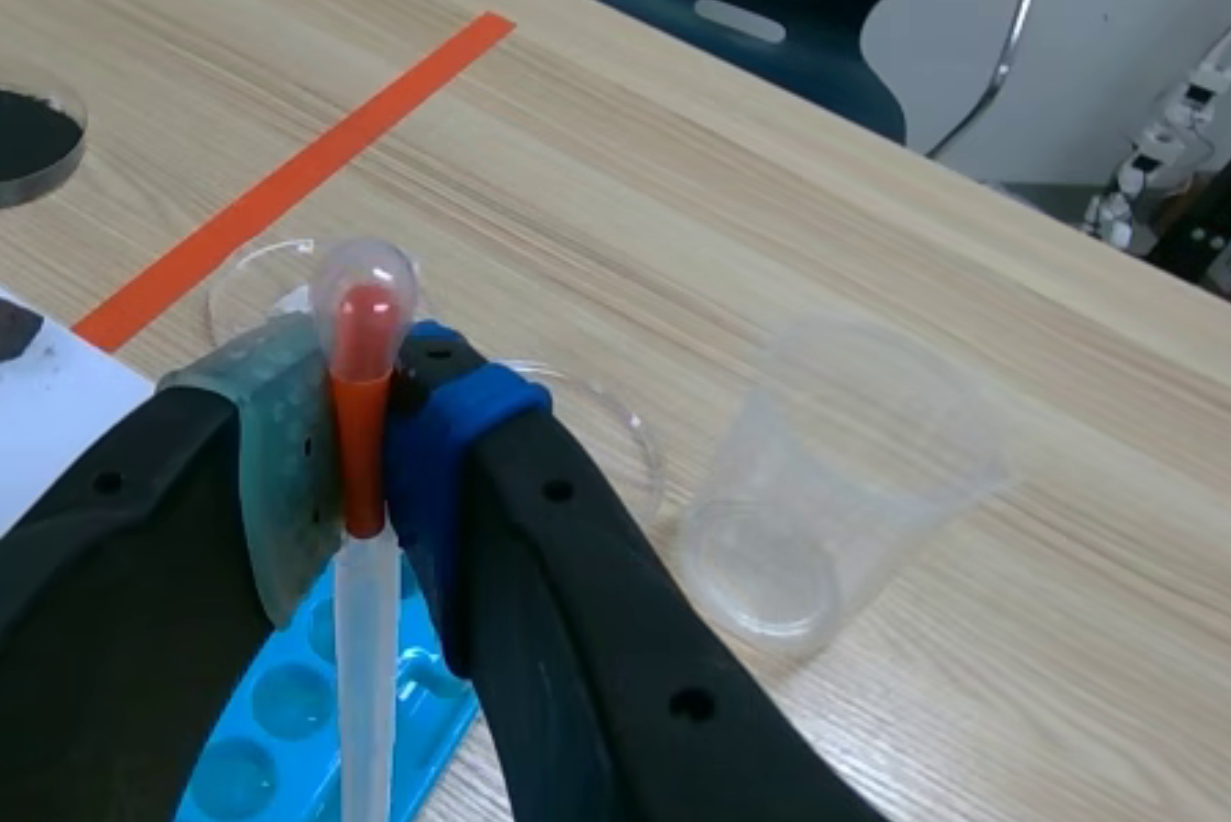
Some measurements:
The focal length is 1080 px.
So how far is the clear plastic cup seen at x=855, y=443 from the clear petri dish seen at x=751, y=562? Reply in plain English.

Measured point to point, the clear plastic cup seen at x=855, y=443 and the clear petri dish seen at x=751, y=562 are 2.1 in apart.

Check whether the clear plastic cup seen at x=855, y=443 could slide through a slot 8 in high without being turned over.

Yes.

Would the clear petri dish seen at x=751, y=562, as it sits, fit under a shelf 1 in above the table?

No.

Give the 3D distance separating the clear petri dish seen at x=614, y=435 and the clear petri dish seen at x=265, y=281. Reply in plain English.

Measured in 3D, the distance from the clear petri dish seen at x=614, y=435 to the clear petri dish seen at x=265, y=281 is 6.0 in.

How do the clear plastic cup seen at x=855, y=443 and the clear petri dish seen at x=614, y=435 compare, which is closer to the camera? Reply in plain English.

Looking at the clear plastic cup seen at x=855, y=443 and the clear petri dish seen at x=614, y=435, the camera sits closer to the clear plastic cup.

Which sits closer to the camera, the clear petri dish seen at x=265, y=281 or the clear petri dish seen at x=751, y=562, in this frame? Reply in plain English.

Weighing the clear petri dish seen at x=265, y=281 against the clear petri dish seen at x=751, y=562 for camera distance, the nearer is the clear petri dish seen at x=751, y=562.

